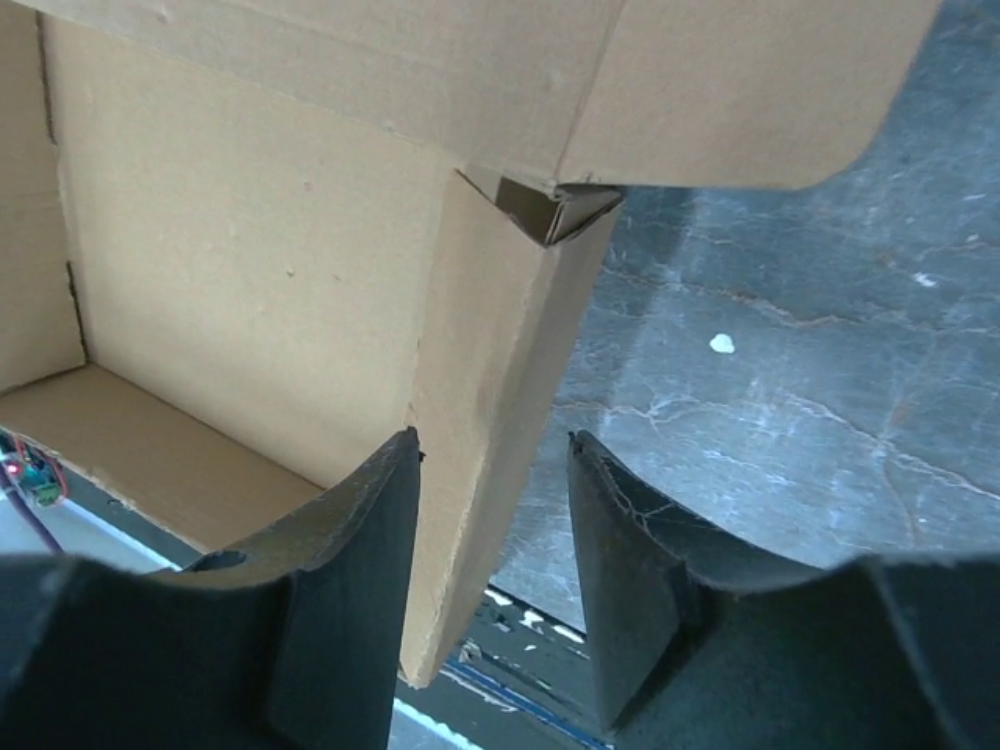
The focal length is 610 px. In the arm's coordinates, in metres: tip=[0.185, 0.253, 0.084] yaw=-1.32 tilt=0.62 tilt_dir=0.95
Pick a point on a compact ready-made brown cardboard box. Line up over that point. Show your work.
Compact ready-made brown cardboard box: pixel (255, 282)
Going straight down, the gripper lands at: (573, 357)
Gap right in the picture ≈ -0.141 m
Gap up in the picture ≈ 0.008 m
Picture right, in the arm's axes = (cos(yaw), sin(yaw)) = (cos(-1.32), sin(-1.32)) = (0.248, -0.969)
Picture up, in the arm's axes = (-sin(yaw), cos(yaw)) = (0.969, 0.248)
Move = gap right × picture right + gap up × picture up = -0.141 × (0.248, -0.969) + 0.008 × (0.969, 0.248) = (-0.027, 0.139) m
Target = tip + move = (0.185, 0.253) + (-0.027, 0.139) = (0.158, 0.392) m
Length of the move = √((-0.027)² + 0.139²) = 0.142 m
Already lined up (within 0.02 m)? 0.142 ≥ 0.02, so no
